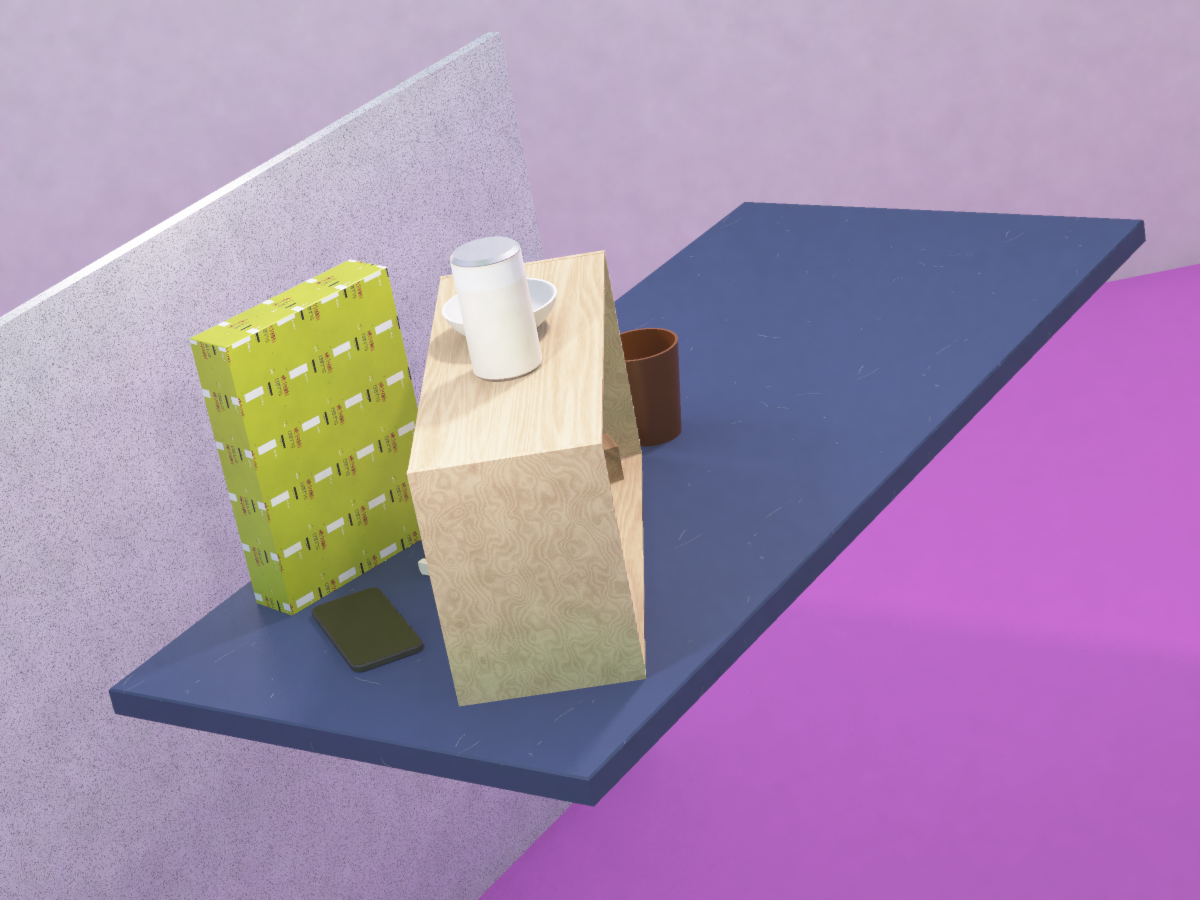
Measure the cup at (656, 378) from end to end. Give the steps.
Actual size ~ 12.7 cm
Edge pixels: (647, 328), (668, 441)
Size in the image = sqrt((668 - 647)**2 + (441 - 328)**2) = 115 px
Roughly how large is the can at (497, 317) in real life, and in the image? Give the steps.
Actual size ~ 13.4 cm
Edge pixels: (482, 238), (510, 380)
Size in the image = sqrt((510 - 482)**2 + (380 - 238)**2) = 145 px
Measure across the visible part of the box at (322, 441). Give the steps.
Actual size ~ 30.0 cm
Edge pixels: (285, 292), (357, 576)
Size in the image = sqrt((357 - 285)**2 + (576 - 292)**2) = 293 px
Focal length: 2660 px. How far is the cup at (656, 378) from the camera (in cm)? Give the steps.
Distance from the camera = focal length * actual size / size in the image = 2660 * 12.7 / 115 = 293.8 cm
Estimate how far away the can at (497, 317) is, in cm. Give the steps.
Distance from the camera = focal length * actual size / size in the image = 2660 * 13.4 / 145 = 245.8 cm
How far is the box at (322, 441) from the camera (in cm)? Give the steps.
Distance from the camera = focal length * actual size / size in the image = 2660 * 30.0 / 293 = 272.4 cm
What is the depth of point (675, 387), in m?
2.846
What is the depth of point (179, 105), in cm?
503.2
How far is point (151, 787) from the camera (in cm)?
315.7
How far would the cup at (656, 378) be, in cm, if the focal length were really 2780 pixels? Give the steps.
Distance from the camera = focal length * actual size / size in the image = 2780 * 12.7 / 115 = 307.0 cm
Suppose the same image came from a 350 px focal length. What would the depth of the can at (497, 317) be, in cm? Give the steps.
Distance from the camera = focal length * actual size / size in the image = 350 * 13.4 / 145 = 32.3 cm
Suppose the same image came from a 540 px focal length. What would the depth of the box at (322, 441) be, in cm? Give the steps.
Distance from the camera = focal length * actual size / size in the image = 540 * 30.0 / 293 = 55.3 cm
